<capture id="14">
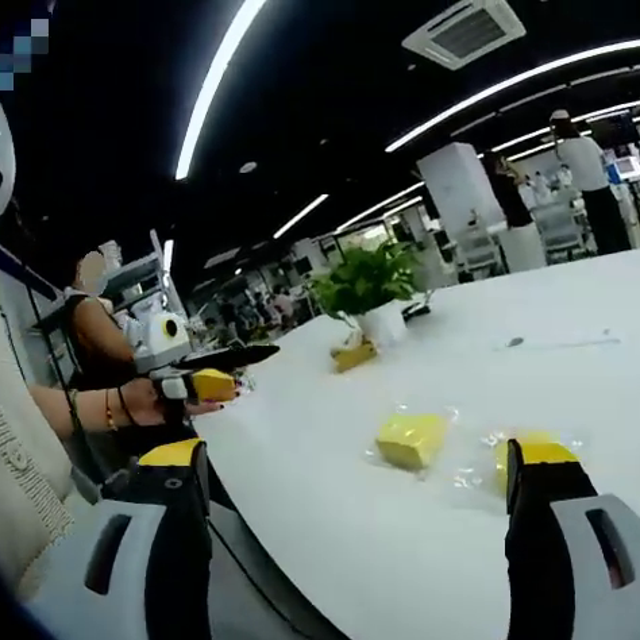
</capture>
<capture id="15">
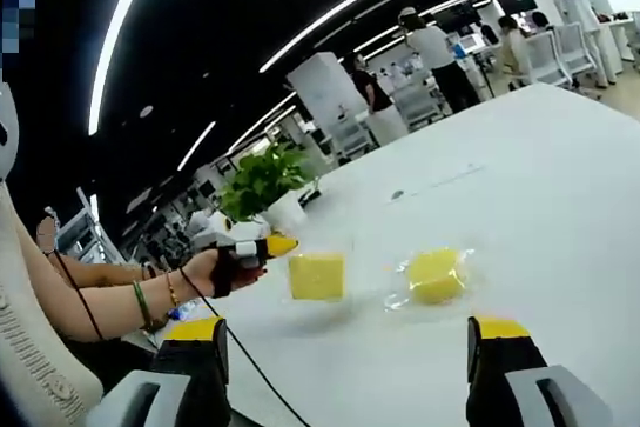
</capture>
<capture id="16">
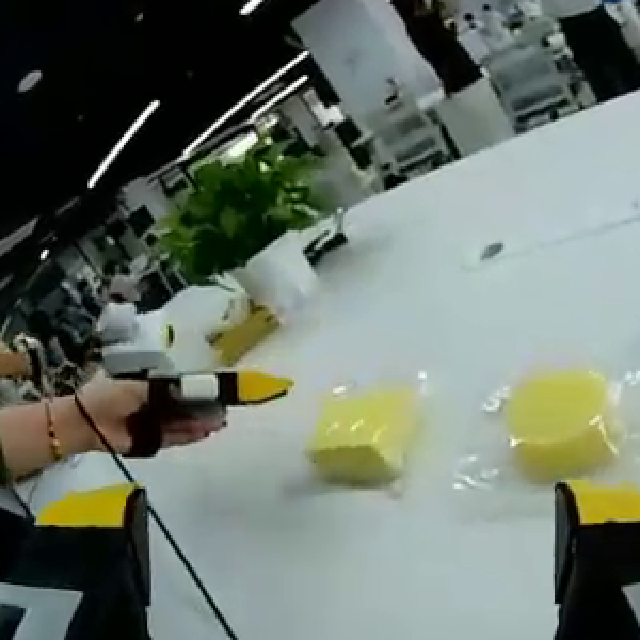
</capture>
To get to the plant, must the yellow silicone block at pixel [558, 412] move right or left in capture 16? left
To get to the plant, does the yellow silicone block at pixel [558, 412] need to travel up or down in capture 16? up
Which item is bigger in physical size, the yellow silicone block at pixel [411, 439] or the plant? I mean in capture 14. the plant
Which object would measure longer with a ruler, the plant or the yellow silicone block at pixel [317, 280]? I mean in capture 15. the plant
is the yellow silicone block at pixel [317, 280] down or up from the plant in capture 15 down
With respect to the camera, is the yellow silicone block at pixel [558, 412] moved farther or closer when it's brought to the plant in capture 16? farther
